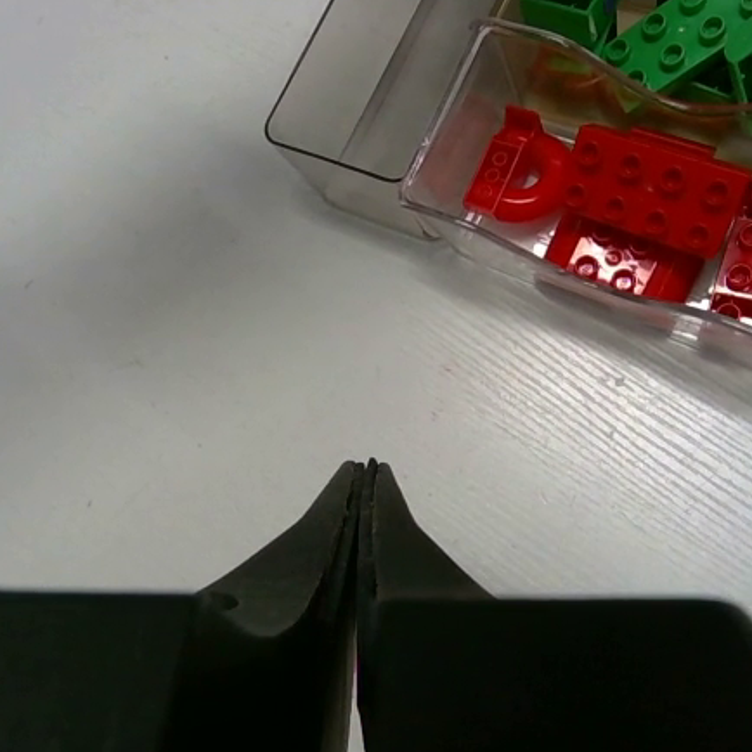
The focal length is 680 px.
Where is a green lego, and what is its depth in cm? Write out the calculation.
Pixel: (574, 7)
Edge pixels: (522, 13), (615, 13)
Apparent size = 615 - 522 = 93 px
Real size ~ 3.8 cm
Depth = focal length * real size / apparent size = 680 * 3.8 / 93 = 27.8 cm
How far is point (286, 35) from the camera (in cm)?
38.2
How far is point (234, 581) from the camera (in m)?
0.084
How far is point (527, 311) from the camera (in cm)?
30.6
